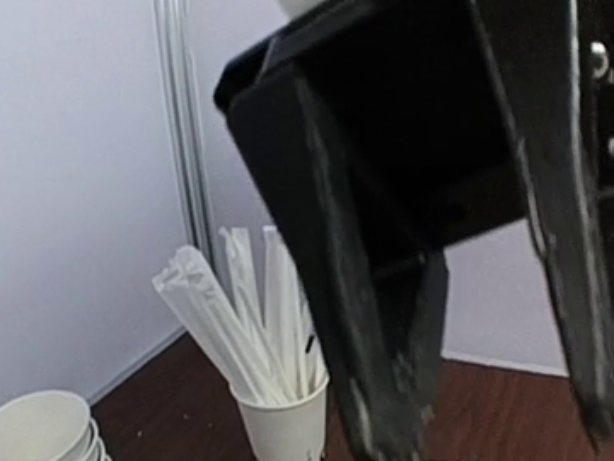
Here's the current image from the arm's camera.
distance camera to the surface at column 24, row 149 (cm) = 60.2
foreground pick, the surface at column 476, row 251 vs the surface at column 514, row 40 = surface at column 514, row 40
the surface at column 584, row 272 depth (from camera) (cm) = 6.8
